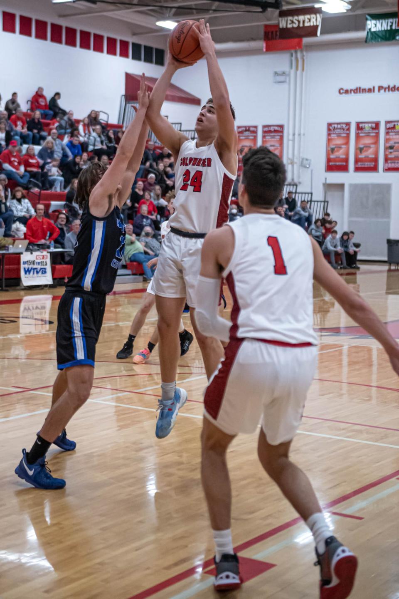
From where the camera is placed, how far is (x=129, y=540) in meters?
3.38

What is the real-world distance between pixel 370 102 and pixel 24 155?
1232cm

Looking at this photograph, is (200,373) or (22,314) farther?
(22,314)

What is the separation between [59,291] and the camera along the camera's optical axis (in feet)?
46.5

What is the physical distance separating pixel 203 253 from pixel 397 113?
23.3 meters

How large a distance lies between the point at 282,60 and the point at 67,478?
24052 mm

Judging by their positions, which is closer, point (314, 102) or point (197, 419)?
point (197, 419)

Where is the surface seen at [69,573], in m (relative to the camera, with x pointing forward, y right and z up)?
(3.03, -0.52, -1.09)

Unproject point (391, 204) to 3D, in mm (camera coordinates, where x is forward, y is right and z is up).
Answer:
(24781, 6292, 3115)

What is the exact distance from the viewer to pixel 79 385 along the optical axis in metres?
4.05

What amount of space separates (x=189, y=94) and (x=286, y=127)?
4037 mm

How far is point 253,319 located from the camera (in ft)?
8.85

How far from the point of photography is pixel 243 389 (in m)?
2.68

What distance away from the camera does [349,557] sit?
2.59 m

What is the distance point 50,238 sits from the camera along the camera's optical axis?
15117 mm

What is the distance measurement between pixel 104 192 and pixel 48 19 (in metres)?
20.8

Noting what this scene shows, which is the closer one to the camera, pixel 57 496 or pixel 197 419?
pixel 57 496

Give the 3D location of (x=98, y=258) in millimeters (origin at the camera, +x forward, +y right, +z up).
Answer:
(4117, -552, 223)

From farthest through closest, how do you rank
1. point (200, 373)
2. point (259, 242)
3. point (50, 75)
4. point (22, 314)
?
point (50, 75) → point (22, 314) → point (200, 373) → point (259, 242)

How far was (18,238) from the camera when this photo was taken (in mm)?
14570

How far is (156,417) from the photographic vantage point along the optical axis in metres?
5.59

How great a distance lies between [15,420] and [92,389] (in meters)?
1.16

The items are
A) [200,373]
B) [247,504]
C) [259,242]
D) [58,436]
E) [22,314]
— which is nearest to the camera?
[259,242]
